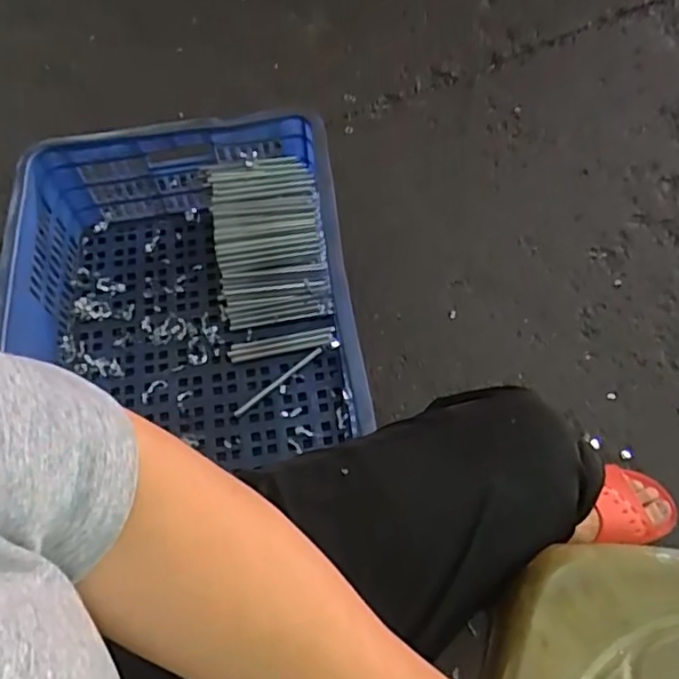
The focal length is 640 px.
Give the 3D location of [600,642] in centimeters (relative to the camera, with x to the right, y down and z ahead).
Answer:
(13.8, 16.0, 33.9)

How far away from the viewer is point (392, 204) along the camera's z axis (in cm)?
105.6

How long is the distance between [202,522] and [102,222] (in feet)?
2.891

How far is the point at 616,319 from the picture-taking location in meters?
0.945

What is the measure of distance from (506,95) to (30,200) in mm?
853

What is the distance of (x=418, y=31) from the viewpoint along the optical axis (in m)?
1.355

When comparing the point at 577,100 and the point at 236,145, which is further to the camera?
the point at 577,100

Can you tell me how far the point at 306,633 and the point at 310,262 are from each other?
0.695 m

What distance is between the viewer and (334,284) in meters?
0.783

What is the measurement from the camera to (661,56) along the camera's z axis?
1233 millimetres

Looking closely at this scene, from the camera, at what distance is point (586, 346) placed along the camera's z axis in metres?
0.923

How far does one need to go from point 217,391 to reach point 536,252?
1.776 ft

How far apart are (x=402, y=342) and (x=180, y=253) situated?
37.7 cm

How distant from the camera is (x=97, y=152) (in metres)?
0.907

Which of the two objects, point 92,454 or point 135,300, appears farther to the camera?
point 135,300

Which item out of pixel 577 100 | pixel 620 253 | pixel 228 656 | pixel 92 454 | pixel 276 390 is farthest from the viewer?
pixel 577 100

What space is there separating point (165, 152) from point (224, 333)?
273mm

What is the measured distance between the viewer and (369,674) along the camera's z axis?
0.871ft

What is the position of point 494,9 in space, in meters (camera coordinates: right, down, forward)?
(0.323, -0.688, 1.338)

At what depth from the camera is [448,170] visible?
1.095 m

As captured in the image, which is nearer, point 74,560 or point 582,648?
point 74,560

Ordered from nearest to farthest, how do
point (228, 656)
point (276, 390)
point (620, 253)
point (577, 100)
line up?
point (228, 656), point (276, 390), point (620, 253), point (577, 100)

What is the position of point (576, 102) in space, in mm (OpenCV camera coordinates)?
(436, -436, 1180)
